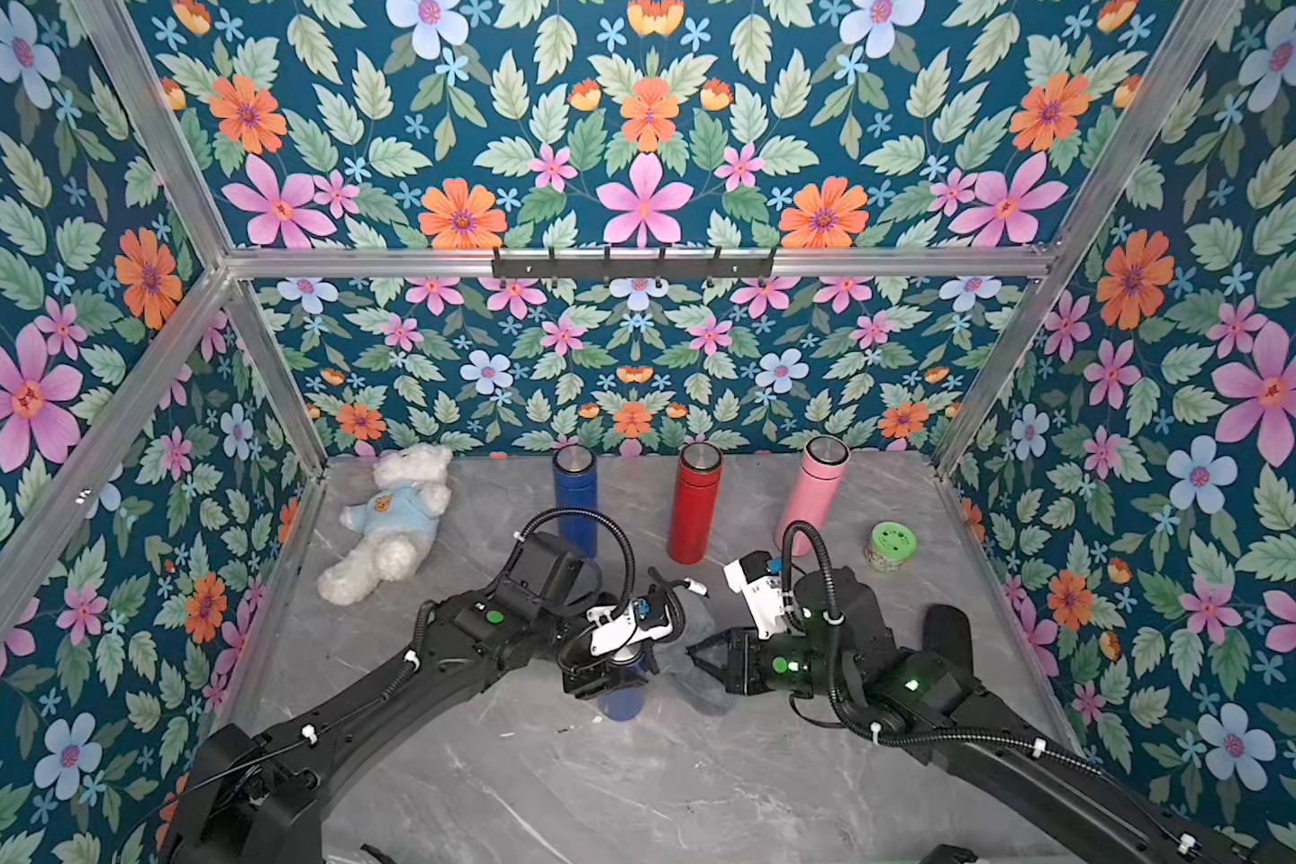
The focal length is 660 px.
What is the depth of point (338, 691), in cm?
94.8
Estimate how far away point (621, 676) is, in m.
0.706
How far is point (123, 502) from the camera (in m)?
0.789
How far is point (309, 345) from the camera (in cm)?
107.5
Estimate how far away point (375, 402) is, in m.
1.165
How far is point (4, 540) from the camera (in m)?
0.626
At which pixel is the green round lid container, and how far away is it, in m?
(892, 544), 1.044 m
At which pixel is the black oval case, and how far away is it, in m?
(947, 631), 0.988 m
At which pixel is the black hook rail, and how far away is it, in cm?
(608, 268), 93.5 cm
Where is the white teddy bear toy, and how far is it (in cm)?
(391, 528), 103.3 cm
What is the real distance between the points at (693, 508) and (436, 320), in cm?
50.2
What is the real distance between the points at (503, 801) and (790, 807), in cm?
36.7
